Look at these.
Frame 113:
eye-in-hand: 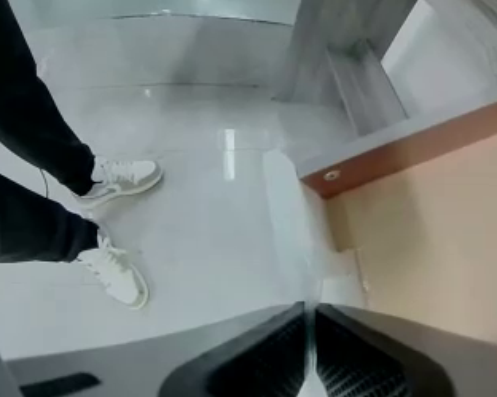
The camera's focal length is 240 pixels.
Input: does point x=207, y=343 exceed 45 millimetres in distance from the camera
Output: Yep
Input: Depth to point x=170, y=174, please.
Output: 764 millimetres
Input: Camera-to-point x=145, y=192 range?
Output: 742 millimetres
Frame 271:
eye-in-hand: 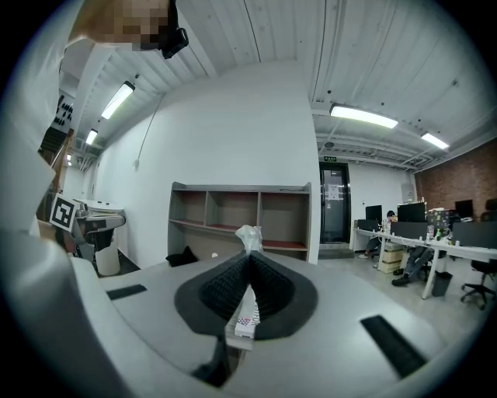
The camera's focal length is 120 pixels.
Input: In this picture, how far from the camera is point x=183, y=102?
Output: 1104 millimetres
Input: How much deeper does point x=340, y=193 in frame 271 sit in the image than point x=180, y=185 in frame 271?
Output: 2126 millimetres
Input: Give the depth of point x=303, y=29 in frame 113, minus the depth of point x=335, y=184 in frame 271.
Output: -2384 millimetres
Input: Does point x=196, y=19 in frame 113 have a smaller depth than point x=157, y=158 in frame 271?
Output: Yep
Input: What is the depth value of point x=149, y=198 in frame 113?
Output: 733 millimetres
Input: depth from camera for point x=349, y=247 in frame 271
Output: 2593 millimetres
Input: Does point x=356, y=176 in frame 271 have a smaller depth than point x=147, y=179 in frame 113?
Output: Nope
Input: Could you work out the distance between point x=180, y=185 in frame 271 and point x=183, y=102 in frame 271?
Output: 1147 millimetres
